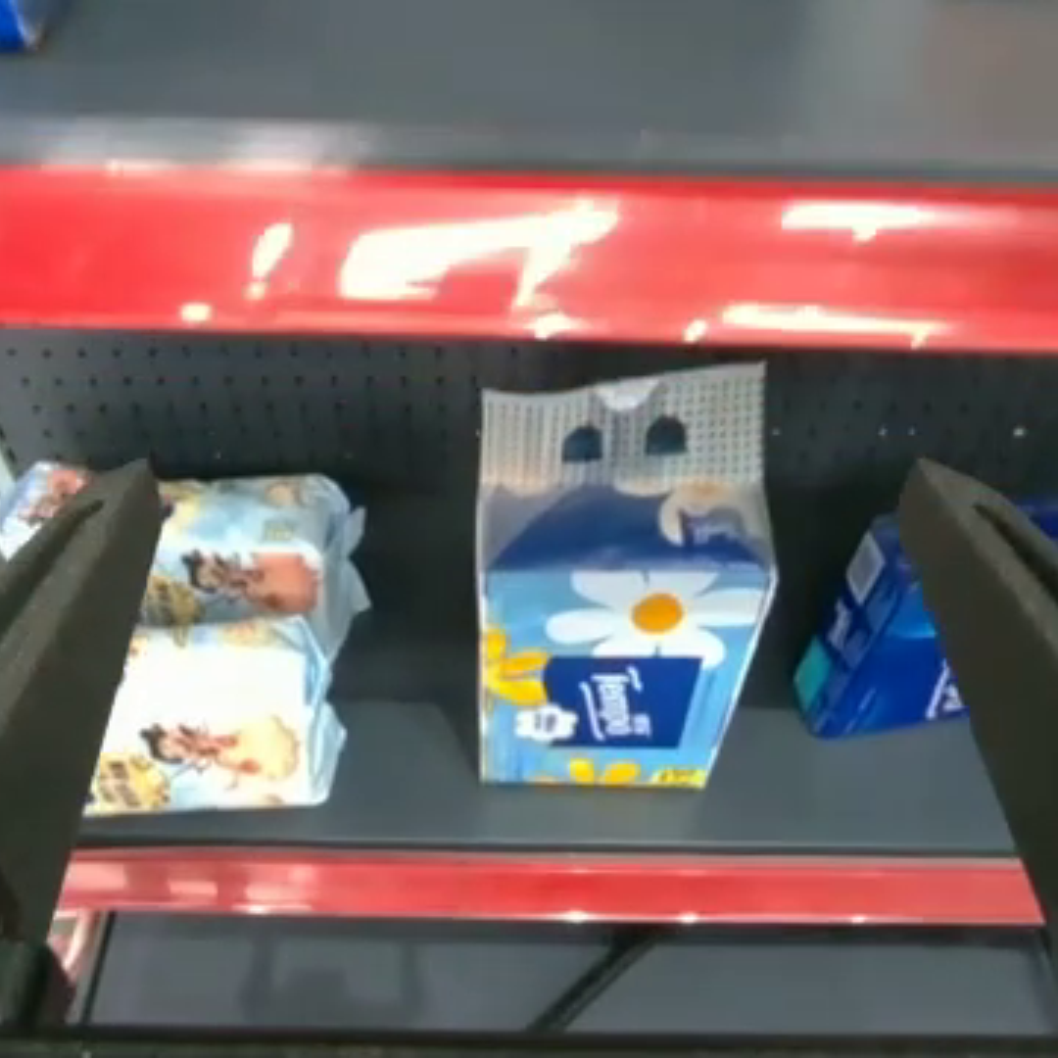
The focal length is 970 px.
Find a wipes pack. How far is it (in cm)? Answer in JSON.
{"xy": [218, 662], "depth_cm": 51.4}
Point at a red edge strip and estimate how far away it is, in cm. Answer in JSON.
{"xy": [486, 236], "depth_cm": 23.3}
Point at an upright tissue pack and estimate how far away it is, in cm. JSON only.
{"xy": [627, 603], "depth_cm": 44.7}
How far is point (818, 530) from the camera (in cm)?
69.6
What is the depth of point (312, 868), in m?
0.557
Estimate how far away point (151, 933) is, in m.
0.920
